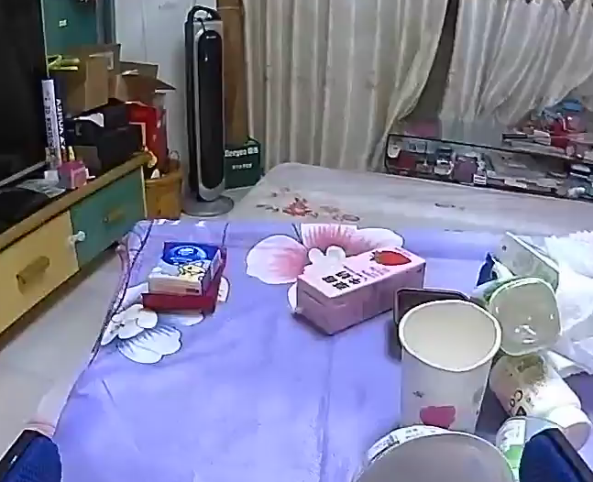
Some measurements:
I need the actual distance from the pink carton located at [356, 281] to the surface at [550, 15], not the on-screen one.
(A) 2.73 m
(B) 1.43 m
(A)
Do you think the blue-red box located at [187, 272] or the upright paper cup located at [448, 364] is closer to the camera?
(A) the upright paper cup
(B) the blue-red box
(A)
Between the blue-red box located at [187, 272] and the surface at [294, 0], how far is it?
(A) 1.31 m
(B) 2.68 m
(B)
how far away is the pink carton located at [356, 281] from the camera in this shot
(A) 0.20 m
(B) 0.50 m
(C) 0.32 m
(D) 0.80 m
(B)
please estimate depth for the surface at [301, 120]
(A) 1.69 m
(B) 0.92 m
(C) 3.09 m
(C)
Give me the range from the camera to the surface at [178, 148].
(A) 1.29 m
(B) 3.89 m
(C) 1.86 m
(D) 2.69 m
(D)
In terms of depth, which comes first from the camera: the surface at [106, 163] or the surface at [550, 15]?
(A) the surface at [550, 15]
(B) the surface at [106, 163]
(B)
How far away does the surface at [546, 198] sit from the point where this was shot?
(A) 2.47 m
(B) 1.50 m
(A)
